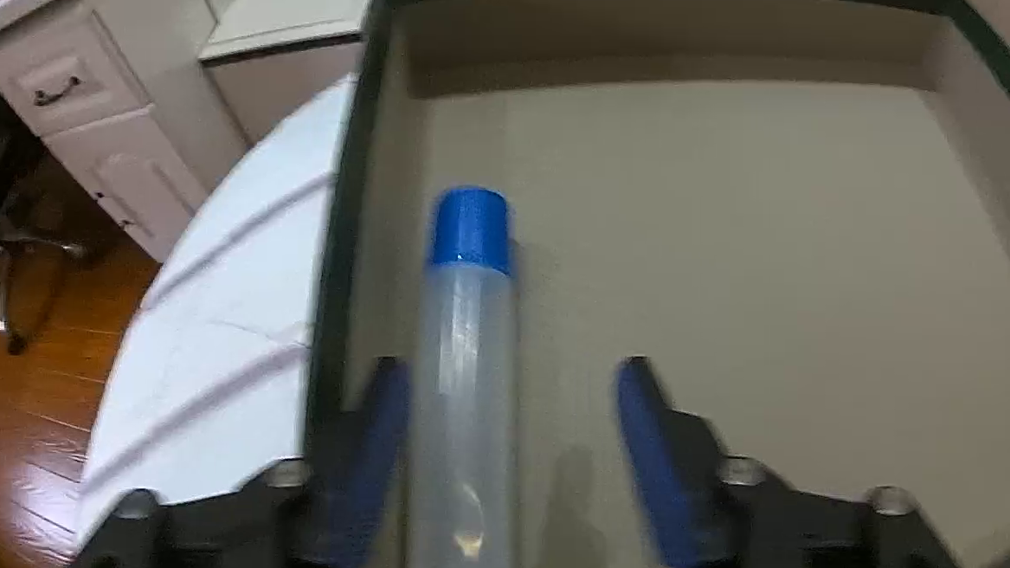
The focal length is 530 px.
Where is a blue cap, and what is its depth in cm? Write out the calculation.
Pixel: (469, 220)
Edge pixels: (434, 224), (509, 233)
Span in the image = sqrt((509 - 434)^2 + (233 - 224)^2) = 76 px
Real span: about 2.2 cm
Distance from the camera = focal length * real span / span in the image = 530 * 2.2 / 76 = 15.3 cm
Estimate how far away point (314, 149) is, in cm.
21.3
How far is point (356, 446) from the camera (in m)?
0.09
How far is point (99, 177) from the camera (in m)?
0.75
